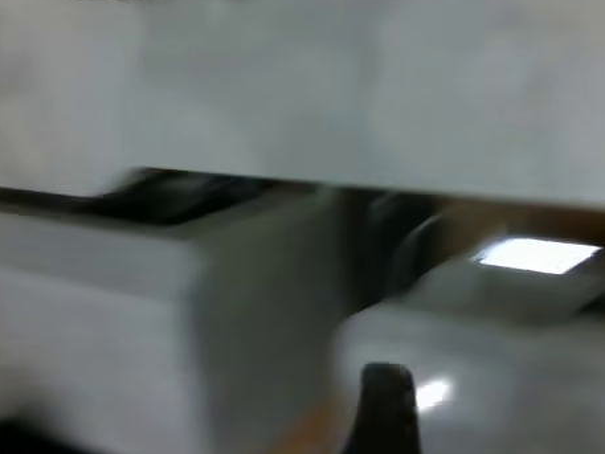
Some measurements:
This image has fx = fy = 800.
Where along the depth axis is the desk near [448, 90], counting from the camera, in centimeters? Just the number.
39.0

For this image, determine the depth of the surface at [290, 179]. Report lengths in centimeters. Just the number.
46.5

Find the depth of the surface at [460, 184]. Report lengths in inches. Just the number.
15.7

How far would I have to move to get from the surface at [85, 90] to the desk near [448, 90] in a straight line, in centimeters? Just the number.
26.7

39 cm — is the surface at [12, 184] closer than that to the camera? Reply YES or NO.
NO

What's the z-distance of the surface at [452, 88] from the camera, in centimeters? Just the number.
38.9

